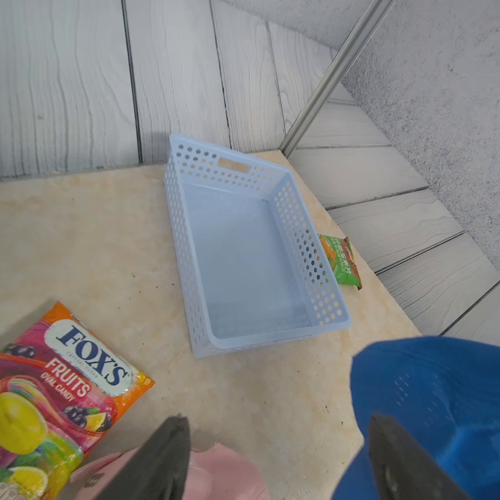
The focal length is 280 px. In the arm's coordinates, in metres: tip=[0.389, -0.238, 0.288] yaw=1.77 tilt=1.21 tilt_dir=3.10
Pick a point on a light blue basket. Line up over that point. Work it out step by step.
Light blue basket: pixel (260, 290)
Spot straight below the gripper: (126, 477)
Offset right in the image ≈ 0.140 m
Offset up in the image ≈ 0.247 m
Image right, in the arm's axes = (cos(yaw), sin(yaw)) = (cos(1.77), sin(1.77)) = (-0.198, 0.980)
Image up, in the arm's axes = (-sin(yaw), cos(yaw)) = (-0.980, -0.198)
Move = offset right × image right + offset up × image up = 0.140 × (-0.198, 0.980) + 0.247 × (-0.980, -0.198) = (-0.270, 0.088) m
Target = tip + move = (0.389, -0.238) + (-0.270, 0.088) = (0.119, -0.150) m
Length of the move = √((-0.270)² + 0.088²) = 0.284 m
Lined up before the move (within 0.02 m)? 0.284 ≥ 0.02, so no
